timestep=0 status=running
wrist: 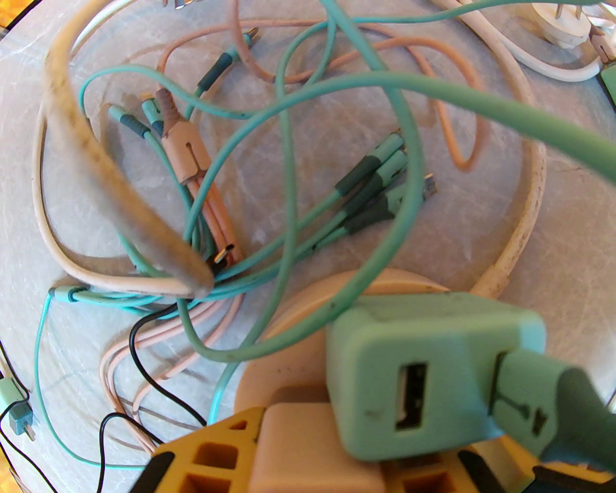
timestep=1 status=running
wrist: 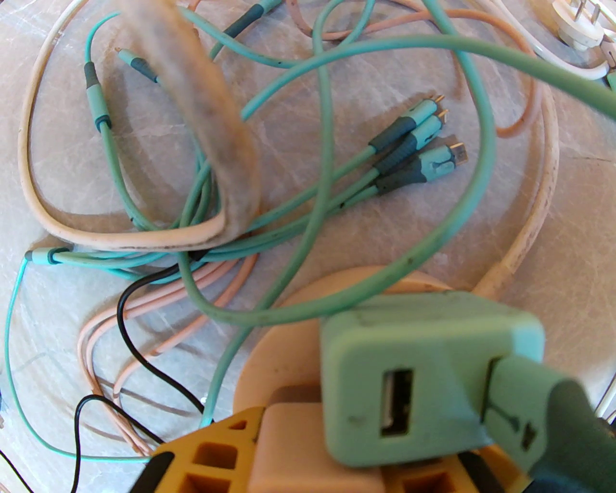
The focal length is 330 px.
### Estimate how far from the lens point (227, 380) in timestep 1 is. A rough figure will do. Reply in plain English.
Roughly 5 inches.

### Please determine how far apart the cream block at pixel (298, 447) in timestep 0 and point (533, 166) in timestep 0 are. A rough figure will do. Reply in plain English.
~5 inches

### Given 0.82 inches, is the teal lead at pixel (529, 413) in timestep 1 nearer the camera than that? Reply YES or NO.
NO

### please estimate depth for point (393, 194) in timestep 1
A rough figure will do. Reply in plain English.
That's 5 inches.

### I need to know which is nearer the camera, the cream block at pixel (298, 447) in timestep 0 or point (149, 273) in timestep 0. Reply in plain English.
Looks like the cream block at pixel (298, 447) in timestep 0.

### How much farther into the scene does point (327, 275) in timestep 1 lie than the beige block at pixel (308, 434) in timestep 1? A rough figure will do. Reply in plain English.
Roughly 2 inches.

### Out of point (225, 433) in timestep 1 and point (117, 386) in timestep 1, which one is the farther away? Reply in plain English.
I think point (117, 386) in timestep 1.

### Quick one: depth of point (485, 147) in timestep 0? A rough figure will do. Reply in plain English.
Depth: 4 inches.

